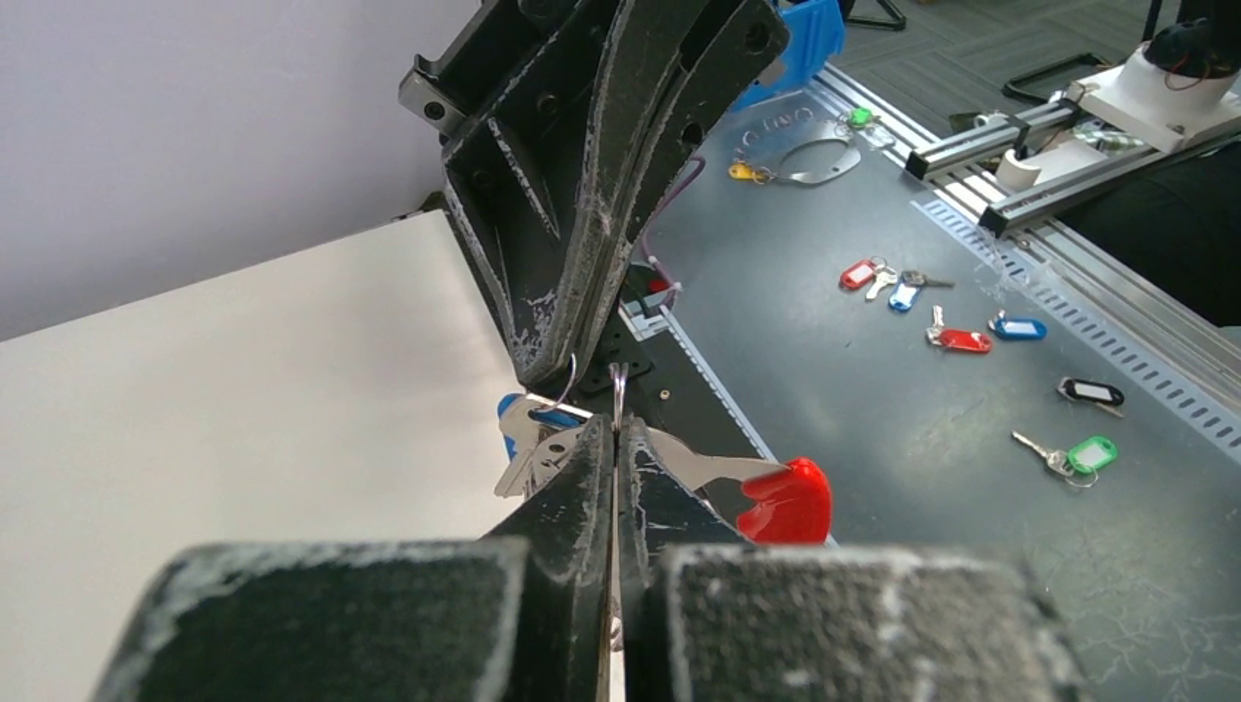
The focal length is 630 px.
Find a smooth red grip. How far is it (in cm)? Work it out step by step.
Pixel: (786, 518)
Edges: (755, 500), (831, 500)
Size in pixels = 831 - 755 = 76 px
Physical size ≈ 2.2 cm
Depth = focal length * physical size / size in pixels = 630 * 2.2 / 76 = 18.2 cm
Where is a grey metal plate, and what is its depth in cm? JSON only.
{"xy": [897, 410], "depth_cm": 55.3}
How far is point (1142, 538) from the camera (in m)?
0.472
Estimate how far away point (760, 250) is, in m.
0.688
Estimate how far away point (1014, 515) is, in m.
0.487
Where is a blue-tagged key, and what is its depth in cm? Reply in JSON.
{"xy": [1014, 328], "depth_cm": 60.2}
